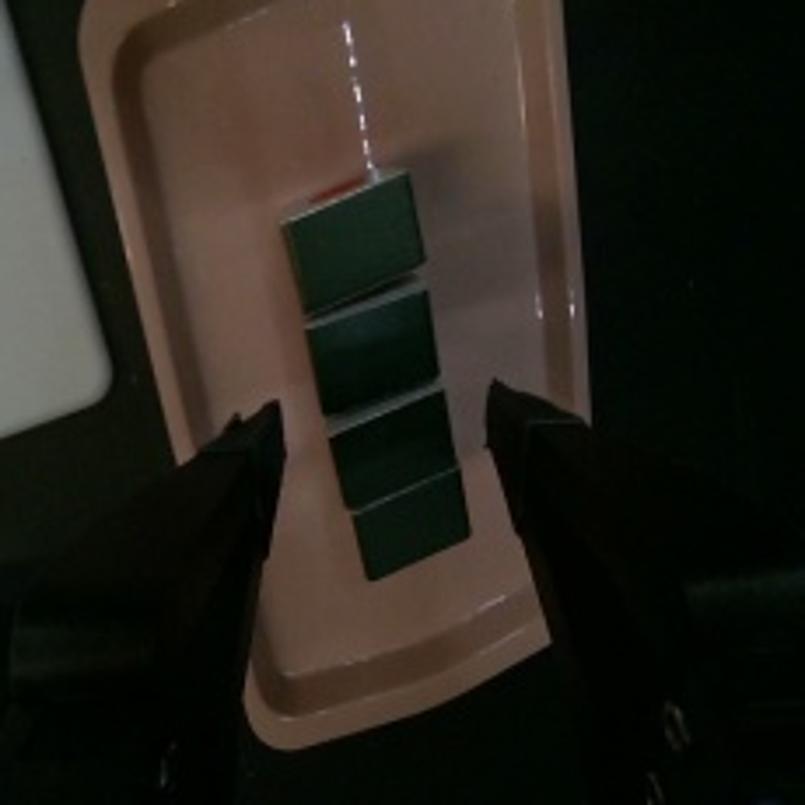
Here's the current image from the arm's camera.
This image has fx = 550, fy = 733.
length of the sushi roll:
3.4cm
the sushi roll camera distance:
15.8cm
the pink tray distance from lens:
18.1cm
